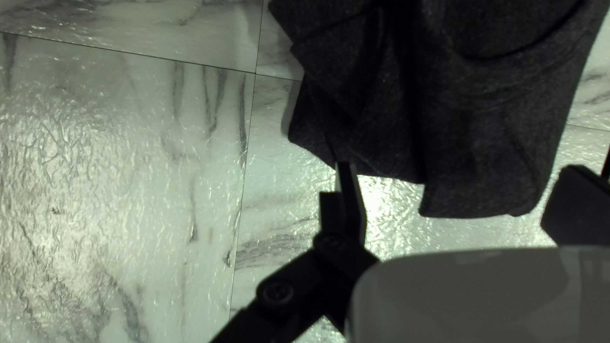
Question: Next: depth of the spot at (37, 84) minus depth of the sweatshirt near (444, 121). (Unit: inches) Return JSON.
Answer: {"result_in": 1.0}

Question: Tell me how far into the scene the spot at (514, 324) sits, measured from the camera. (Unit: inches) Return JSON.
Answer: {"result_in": 2.6}

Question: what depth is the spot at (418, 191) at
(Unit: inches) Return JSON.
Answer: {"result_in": 10.5}

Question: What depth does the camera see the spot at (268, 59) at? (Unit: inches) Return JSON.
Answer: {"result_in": 8.4}

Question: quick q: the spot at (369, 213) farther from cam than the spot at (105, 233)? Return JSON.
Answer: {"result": true}

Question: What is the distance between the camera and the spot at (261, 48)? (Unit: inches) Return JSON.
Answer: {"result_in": 8.3}

